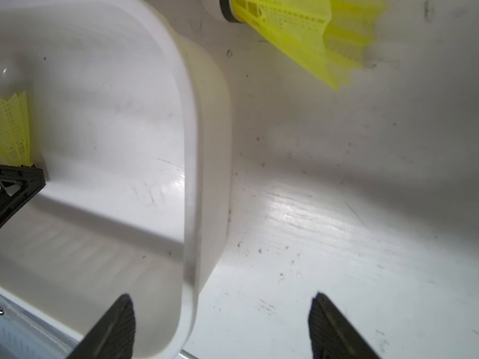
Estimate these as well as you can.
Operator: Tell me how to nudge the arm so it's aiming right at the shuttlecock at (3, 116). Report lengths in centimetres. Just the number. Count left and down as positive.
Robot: (+16.0, -2.0)
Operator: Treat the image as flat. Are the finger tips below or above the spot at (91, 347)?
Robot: above
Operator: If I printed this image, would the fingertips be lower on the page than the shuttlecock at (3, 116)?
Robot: yes
